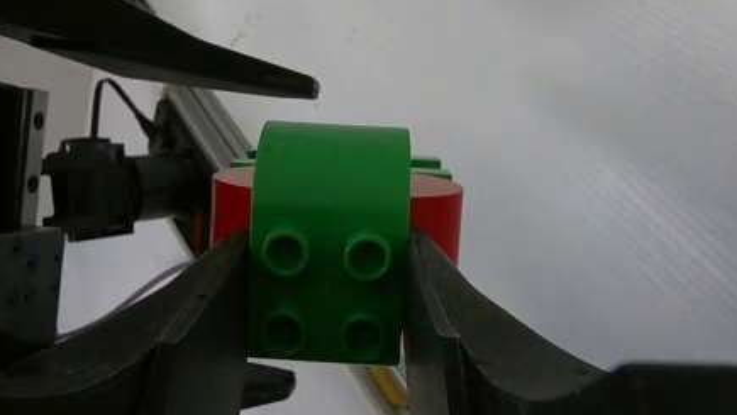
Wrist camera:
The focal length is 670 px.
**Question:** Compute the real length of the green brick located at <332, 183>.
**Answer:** 0.047 m.

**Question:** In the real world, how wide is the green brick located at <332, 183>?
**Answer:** 0.031 m.

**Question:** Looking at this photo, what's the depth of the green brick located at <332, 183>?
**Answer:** 0.132 m.

